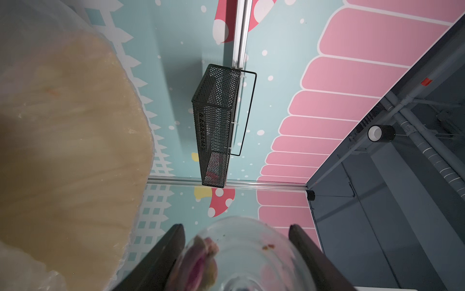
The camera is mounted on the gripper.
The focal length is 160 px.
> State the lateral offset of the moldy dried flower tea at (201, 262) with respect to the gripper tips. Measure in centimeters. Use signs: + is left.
+1.6
